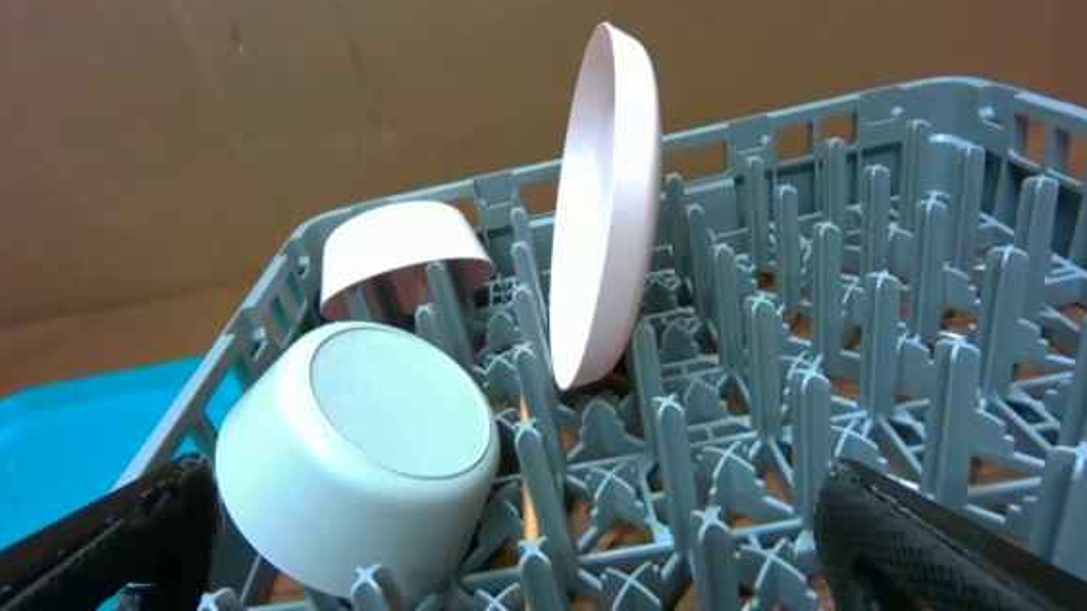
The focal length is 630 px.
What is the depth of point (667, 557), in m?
0.264
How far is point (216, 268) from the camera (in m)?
0.675
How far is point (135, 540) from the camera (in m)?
0.075
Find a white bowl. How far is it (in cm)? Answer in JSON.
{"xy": [359, 434], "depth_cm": 23.2}
